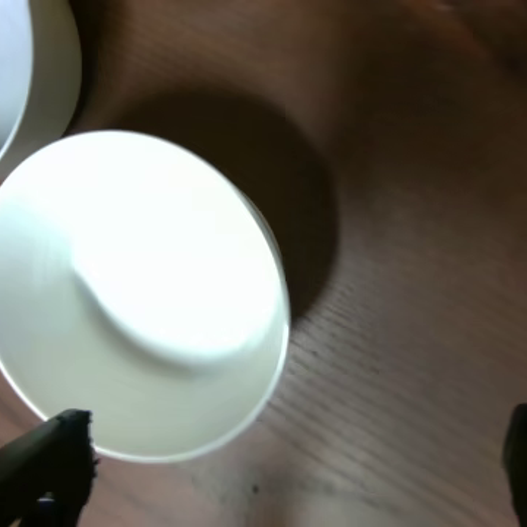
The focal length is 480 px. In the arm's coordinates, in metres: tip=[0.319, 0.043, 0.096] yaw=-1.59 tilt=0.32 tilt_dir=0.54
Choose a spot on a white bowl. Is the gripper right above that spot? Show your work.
White bowl: pixel (173, 407)
Spot straight below the gripper: (331, 299)
Error right in the image ≈ -0.062 m
Error up in the image ≈ -0.044 m
Image right, in the arm's axes = (cos(yaw), sin(yaw)) = (cos(-1.59), sin(-1.59)) = (-0.019, -1.000)
Image up, in the arm's axes = (-sin(yaw), cos(yaw)) = (1.000, -0.019)
Move = error right * image right + error up * image up = -0.062 * (-0.019, -1.000) + (-0.044) * (1.000, -0.019) = (-0.043, 0.063) m
Goal = tip + move = (0.319, 0.043) + (-0.043, 0.063) = (0.276, 0.106) m
Length of the move = sqrt((-0.043)^2 + 0.063^2) = 0.076 m
Lined up (within 0.02 m)? 0.076 >= 0.02, so no
